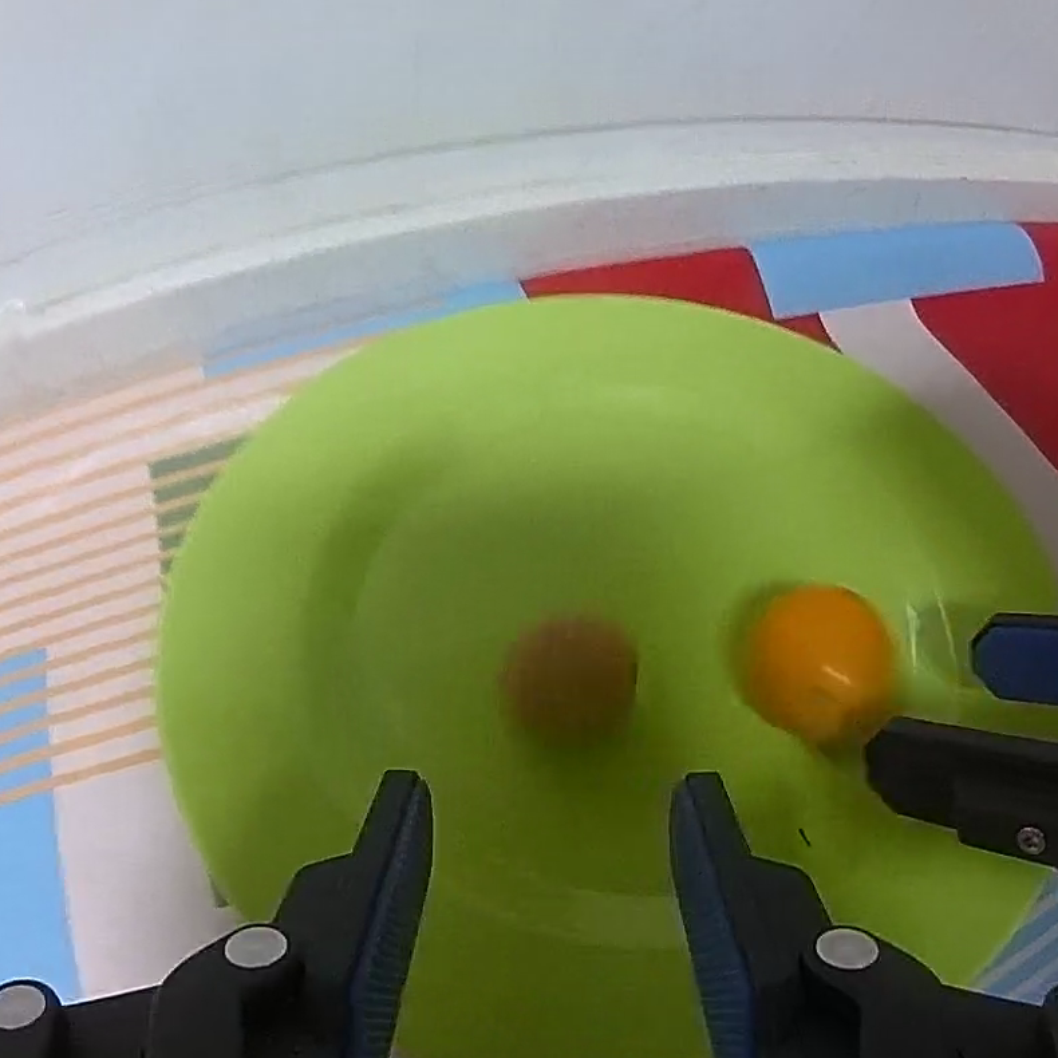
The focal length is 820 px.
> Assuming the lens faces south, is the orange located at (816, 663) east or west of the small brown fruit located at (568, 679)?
west
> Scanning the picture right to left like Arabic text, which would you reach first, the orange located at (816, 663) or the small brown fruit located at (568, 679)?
the orange
